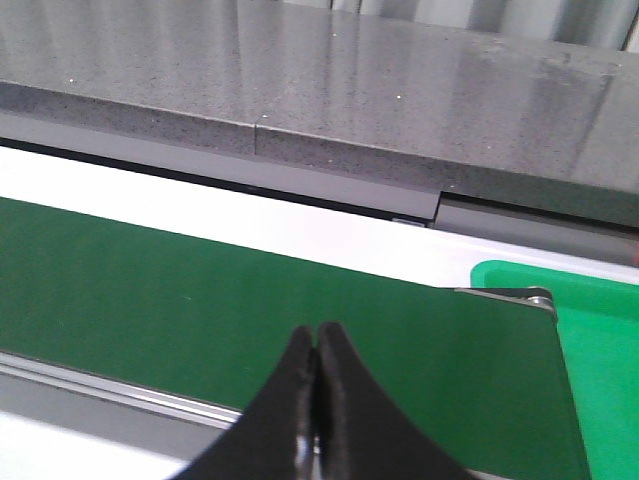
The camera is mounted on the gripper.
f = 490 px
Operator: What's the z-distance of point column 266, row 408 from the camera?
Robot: 0.080 m
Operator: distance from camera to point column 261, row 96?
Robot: 0.612 m
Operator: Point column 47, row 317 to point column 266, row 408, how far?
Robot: 0.311 m
